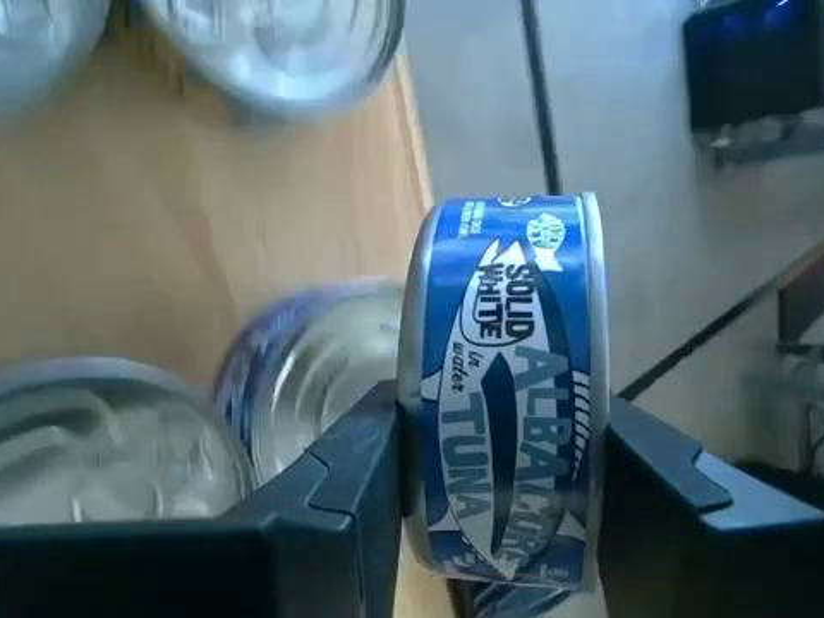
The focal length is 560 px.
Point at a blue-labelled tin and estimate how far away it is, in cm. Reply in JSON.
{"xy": [505, 387], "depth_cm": 8.4}
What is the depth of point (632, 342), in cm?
213.8
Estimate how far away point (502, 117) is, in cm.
157.2
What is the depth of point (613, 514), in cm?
8.1
